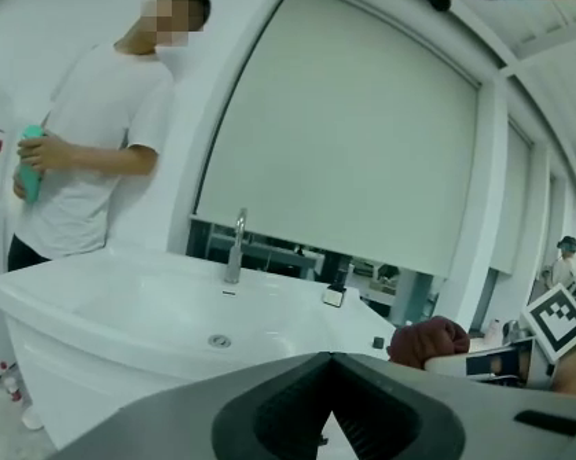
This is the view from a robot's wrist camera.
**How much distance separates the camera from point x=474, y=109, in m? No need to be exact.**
The depth is 1.06 m.

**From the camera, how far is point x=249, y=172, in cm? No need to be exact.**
92 cm.

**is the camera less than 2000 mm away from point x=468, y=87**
yes

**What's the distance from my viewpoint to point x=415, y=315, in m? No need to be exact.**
The depth is 1.33 m.

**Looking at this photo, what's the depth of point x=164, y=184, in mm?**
I'd say 720 mm.

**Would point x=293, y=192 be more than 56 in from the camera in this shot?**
no

